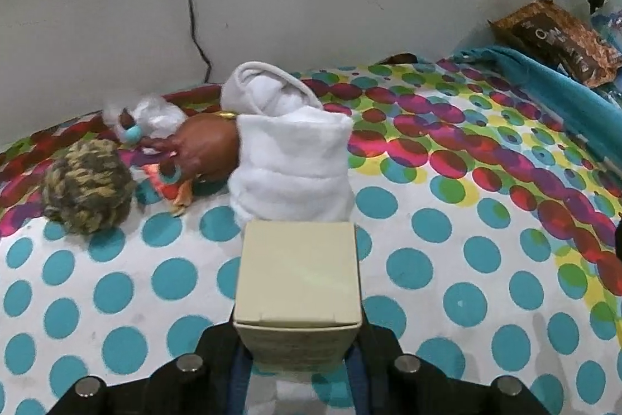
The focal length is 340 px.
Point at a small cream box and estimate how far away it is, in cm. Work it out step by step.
Location: (298, 284)
Edge pixels: (235, 295), (360, 297)
Apparent size = √((360 − 235)² + (297 − 295)²) = 125 px
Actual size ≈ 2.9 cm
Depth = focal length × actual size / apparent size = 340 × 2.9 / 125 = 7.9 cm
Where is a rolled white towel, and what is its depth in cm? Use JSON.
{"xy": [292, 167], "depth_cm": 13.8}
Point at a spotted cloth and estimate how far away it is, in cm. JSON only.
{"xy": [471, 267], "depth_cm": 16.1}
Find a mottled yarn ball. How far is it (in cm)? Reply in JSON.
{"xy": [89, 186], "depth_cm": 14.8}
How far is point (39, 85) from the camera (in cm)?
22.6
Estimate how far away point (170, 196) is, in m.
0.175
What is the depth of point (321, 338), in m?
0.078
